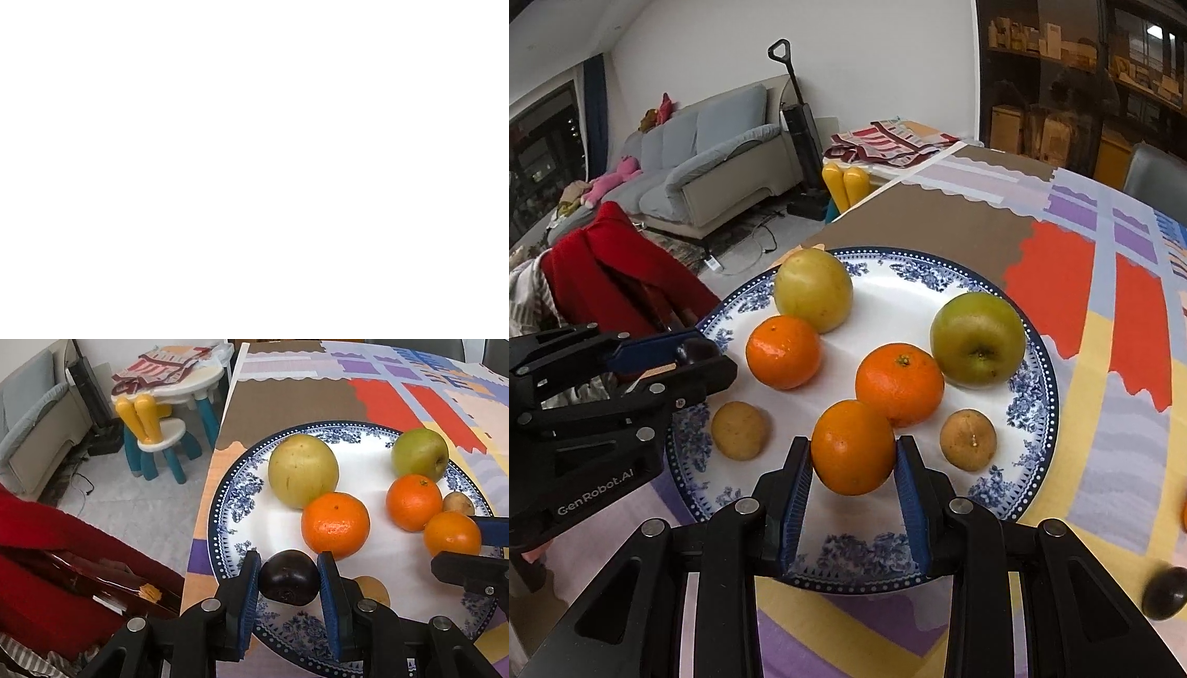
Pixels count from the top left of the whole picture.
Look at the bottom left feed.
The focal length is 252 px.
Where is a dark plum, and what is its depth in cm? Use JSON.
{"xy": [288, 577], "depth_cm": 10.2}
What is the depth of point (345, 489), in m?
0.188
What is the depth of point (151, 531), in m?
1.008
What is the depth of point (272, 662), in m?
0.110
